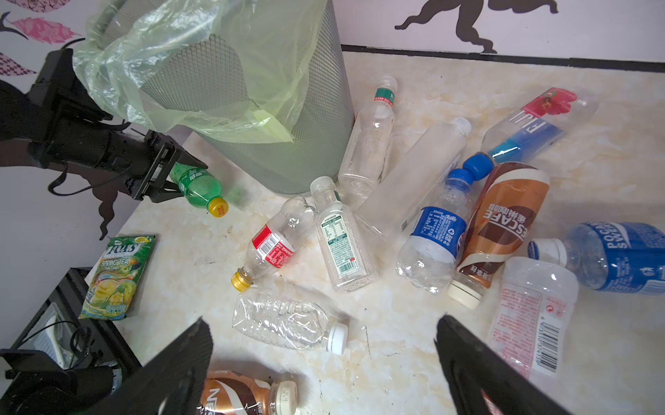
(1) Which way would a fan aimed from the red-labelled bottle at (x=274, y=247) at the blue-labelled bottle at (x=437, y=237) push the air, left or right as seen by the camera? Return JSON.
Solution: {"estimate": "right"}
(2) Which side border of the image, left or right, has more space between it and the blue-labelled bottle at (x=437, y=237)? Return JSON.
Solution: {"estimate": "left"}
